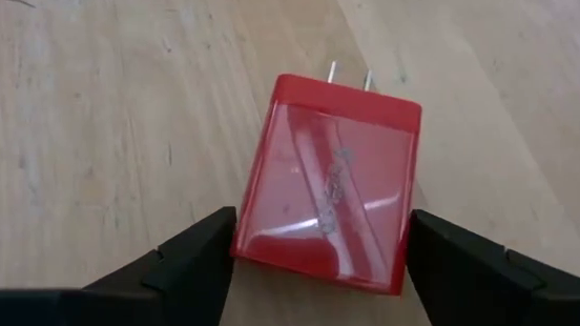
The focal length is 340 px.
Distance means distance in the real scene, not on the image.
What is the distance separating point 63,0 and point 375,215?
0.152m

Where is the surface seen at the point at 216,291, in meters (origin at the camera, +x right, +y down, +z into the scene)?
(-0.018, 0.032, 0.085)

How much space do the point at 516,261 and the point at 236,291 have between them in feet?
0.243

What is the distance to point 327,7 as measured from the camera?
0.146 metres

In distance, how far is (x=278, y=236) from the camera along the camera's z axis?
8.7cm

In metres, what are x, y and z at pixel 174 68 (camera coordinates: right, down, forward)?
(-0.045, -0.037, 0.131)

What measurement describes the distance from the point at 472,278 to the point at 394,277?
19 millimetres

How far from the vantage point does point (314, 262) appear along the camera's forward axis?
8.6cm

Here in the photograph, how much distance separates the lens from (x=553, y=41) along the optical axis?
0.145 meters

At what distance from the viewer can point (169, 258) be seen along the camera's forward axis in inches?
2.73

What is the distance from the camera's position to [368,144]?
9.5cm

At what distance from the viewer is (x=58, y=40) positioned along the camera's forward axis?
13.3cm

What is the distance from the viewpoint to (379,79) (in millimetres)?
134

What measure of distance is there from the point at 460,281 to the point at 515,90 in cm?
9.7

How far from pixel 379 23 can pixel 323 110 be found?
7.0 centimetres

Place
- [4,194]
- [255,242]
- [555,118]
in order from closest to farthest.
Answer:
[255,242]
[4,194]
[555,118]

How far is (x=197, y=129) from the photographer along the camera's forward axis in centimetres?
12.2

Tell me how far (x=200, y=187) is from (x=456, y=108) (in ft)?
0.329

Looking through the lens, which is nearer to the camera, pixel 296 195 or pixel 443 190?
pixel 296 195

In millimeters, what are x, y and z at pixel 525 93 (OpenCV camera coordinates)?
(94, -28, 135)

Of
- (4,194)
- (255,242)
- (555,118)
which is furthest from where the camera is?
(555,118)

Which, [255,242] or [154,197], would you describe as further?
[154,197]

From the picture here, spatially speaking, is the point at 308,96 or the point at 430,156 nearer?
the point at 308,96
